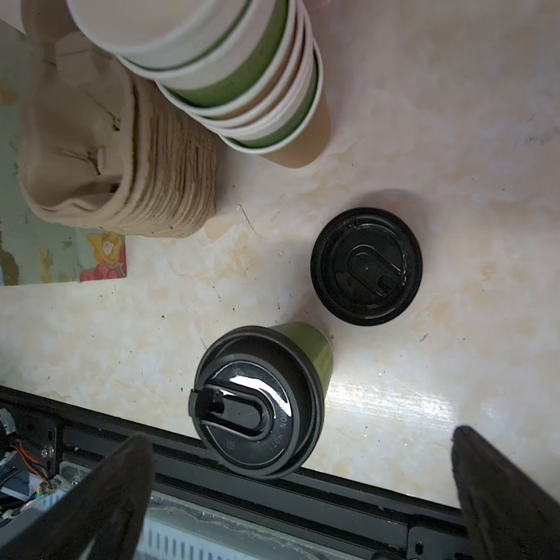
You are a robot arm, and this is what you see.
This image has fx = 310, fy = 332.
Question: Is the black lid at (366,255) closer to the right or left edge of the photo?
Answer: right

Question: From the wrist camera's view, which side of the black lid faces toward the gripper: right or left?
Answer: left

